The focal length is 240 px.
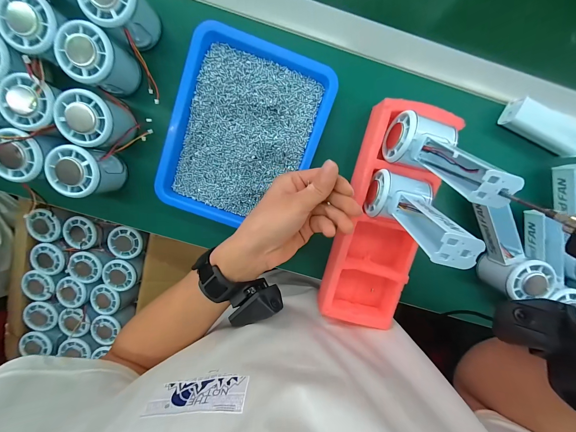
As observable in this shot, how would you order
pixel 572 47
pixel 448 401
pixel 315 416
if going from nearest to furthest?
pixel 315 416 → pixel 448 401 → pixel 572 47

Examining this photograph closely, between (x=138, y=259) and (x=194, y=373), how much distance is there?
304 millimetres

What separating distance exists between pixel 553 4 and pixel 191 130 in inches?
61.24

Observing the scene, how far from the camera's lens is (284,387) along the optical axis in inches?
7.07

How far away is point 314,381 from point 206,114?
11.91 inches

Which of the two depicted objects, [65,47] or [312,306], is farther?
[312,306]

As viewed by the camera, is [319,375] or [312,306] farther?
[312,306]

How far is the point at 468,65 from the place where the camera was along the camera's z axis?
1.314 ft

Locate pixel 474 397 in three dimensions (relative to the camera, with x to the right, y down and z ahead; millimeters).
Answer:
(209, 204, 271)

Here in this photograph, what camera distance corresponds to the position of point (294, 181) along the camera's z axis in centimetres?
26.1

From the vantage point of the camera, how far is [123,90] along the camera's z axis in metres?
0.294

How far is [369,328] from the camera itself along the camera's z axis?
314mm

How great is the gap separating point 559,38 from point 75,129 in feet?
5.580

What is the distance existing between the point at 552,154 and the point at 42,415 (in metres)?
0.599

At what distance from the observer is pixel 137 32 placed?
264 mm

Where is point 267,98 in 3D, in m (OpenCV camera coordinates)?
(-0.024, -0.141, 0.291)

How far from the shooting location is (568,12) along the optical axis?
0.949 meters

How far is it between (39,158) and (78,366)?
22.1cm

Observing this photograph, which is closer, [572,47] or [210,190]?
[210,190]

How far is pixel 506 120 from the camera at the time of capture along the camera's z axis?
0.992ft

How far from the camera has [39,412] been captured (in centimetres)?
17.9

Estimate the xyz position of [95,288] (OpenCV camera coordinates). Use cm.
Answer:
(-34.6, 13.0, 43.5)

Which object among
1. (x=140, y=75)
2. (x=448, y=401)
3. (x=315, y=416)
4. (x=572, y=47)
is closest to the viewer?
(x=315, y=416)
